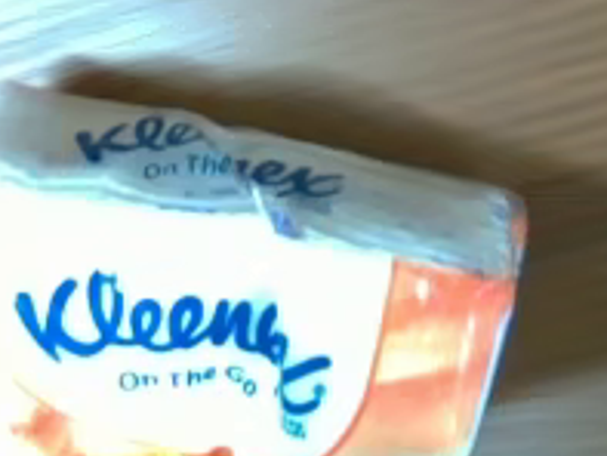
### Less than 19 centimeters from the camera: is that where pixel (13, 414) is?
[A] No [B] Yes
B

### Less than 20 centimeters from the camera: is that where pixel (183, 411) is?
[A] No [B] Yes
B

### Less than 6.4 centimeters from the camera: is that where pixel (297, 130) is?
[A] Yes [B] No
B

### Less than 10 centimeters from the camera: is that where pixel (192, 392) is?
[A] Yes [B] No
A

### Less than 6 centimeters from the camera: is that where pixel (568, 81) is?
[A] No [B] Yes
A

